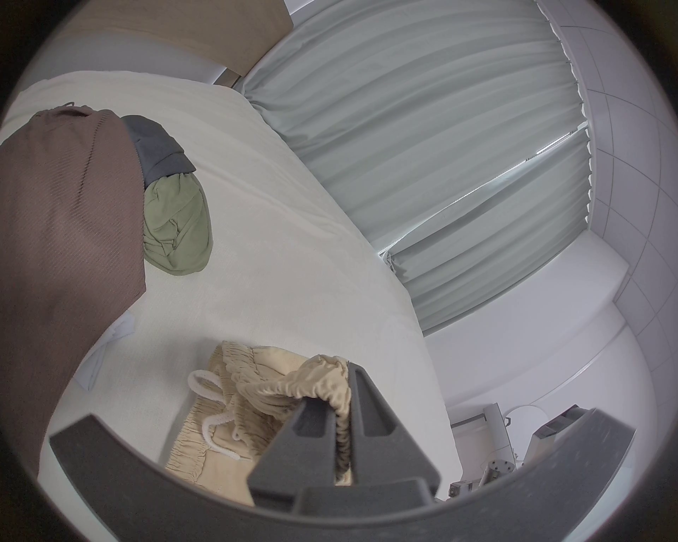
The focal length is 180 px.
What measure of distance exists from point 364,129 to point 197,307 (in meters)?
1.13

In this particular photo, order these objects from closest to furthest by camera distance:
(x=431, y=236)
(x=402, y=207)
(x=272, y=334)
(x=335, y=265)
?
(x=272, y=334) < (x=335, y=265) < (x=402, y=207) < (x=431, y=236)

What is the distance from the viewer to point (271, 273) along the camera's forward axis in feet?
1.01

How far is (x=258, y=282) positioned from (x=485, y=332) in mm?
2298

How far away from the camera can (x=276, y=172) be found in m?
0.55

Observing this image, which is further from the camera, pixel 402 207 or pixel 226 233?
pixel 402 207

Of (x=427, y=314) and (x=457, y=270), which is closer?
(x=457, y=270)

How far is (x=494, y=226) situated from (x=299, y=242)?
154.3 centimetres

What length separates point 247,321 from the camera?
0.22m

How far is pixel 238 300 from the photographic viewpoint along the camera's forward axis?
228 millimetres

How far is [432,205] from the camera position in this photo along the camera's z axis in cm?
112.8

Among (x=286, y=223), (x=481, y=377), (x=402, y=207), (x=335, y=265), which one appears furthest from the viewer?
(x=481, y=377)

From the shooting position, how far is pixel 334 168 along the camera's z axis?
3.310 ft

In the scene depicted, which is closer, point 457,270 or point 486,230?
point 486,230

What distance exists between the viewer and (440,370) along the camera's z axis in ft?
5.75

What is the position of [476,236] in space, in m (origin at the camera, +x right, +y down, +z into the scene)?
(1.092, -0.276, 1.233)

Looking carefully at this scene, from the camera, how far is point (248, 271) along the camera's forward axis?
0.880 ft

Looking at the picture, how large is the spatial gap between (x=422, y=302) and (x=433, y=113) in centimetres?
155.8

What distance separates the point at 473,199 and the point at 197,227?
4.934 feet

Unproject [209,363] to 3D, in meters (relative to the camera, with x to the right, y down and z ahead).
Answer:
(-0.127, 0.091, 0.144)

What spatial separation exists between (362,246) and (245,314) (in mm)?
867

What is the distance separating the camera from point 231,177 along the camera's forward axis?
0.32 meters

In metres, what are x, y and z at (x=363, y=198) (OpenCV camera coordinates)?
(0.156, -0.470, 1.122)
